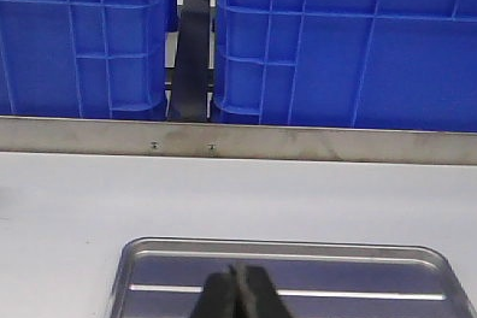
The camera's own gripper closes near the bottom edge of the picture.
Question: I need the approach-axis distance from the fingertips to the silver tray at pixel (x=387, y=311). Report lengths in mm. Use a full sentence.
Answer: The gripper's remaining advance to be level with the silver tray at pixel (x=387, y=311) is 236 mm.

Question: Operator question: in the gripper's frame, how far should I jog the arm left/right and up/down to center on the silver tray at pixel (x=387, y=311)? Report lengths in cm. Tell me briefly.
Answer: Go 10.2 cm right and 16.5 cm down.

